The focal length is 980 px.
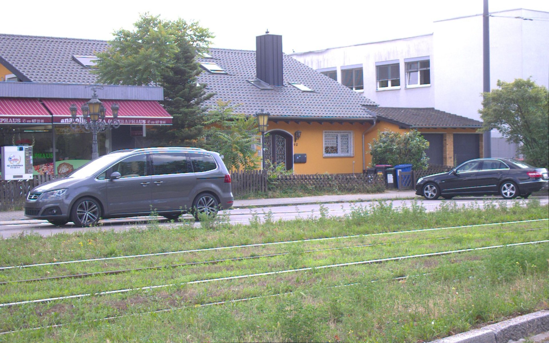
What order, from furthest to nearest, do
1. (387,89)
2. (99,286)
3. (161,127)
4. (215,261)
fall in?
(387,89)
(161,127)
(215,261)
(99,286)

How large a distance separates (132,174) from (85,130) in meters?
17.9

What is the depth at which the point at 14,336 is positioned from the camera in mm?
7939

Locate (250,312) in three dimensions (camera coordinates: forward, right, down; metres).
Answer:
(8.48, -0.19, 1.25)

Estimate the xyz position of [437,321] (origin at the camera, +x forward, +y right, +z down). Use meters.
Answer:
(7.81, 1.31, 1.22)

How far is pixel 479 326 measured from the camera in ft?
25.0

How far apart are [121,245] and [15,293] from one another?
410 cm

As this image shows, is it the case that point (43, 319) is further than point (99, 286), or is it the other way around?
point (99, 286)

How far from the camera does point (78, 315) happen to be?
9.01 m

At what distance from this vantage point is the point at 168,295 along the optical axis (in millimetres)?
10372

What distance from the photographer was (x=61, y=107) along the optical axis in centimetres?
3415

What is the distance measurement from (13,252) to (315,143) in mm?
33851

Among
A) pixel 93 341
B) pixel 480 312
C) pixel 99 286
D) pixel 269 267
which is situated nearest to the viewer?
pixel 93 341

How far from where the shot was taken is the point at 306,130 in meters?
47.1

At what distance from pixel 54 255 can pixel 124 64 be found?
24560 millimetres

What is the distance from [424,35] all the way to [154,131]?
26.3 m

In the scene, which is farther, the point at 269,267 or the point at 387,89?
the point at 387,89

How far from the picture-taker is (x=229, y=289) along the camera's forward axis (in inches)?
424

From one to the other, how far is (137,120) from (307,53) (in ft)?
110

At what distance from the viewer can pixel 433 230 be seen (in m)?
18.2

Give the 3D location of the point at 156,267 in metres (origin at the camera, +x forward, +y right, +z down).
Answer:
(13.17, -1.56, 1.33)

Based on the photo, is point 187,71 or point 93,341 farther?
point 187,71

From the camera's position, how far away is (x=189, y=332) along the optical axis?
25.9 ft
